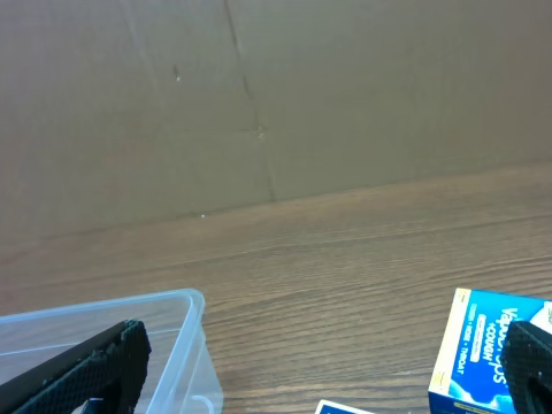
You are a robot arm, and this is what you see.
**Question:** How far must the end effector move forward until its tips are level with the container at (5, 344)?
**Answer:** ~5.9 in

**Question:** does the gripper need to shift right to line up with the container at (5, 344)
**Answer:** no

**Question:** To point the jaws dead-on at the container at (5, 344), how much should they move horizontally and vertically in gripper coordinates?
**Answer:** 10.0 in left and 6.1 in down

